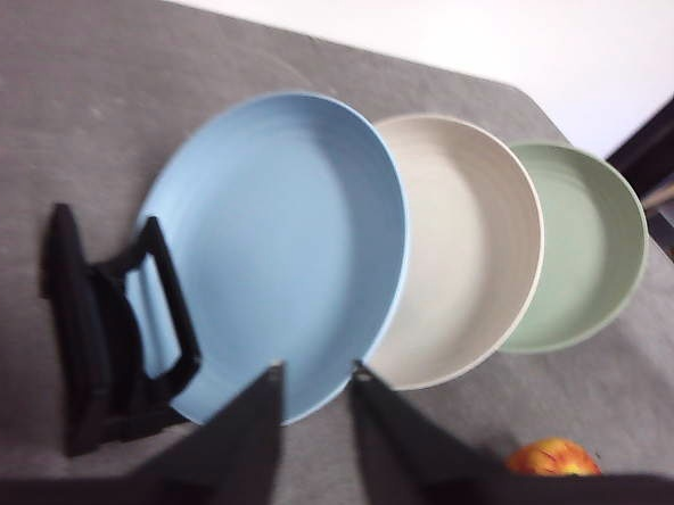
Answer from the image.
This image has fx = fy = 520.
Sideways, where's the apple compared to the fingertips? -> 0.17 meters to the right, approximately.
Sideways, where's the plate rack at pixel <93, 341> compared to the fingertips? -> 0.11 meters to the left, approximately.
Sideways, where's the blue plate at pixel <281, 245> compared to the fingertips? -> 0.02 meters to the left, approximately.
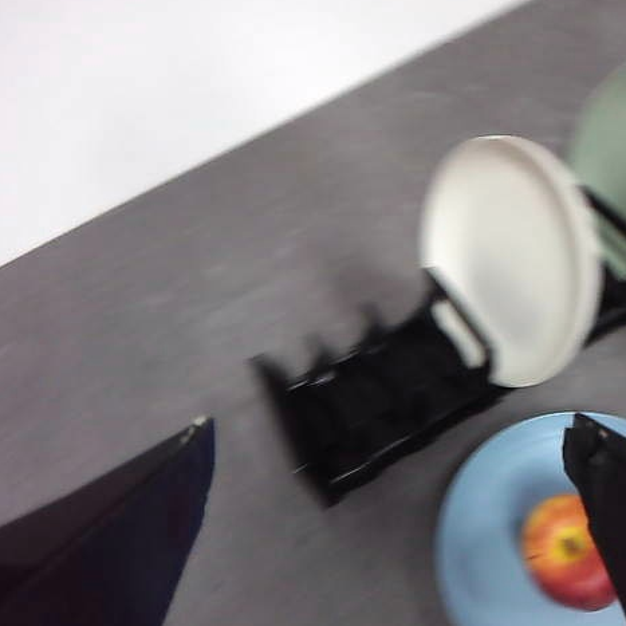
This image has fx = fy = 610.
Sideways, where's the rack at pixel <370, 406> compared to the fingertips? -> 0.02 meters to the left, approximately.
Sideways, where's the plate at pixel <488, 527> compared to the fingertips? -> 0.07 meters to the right, approximately.
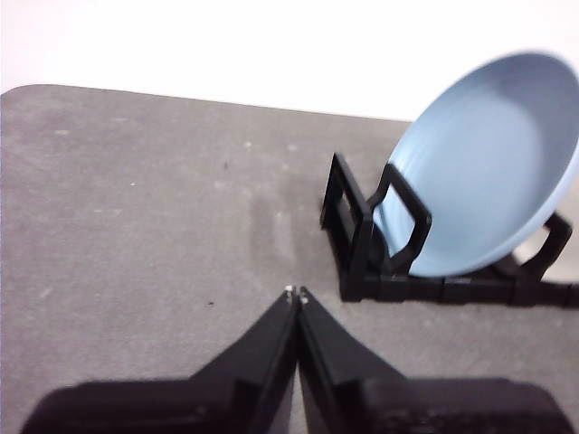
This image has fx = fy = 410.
Sideways, where's the rack at pixel <380, 245> compared to the fingertips? -> 0.07 meters to the right, approximately.
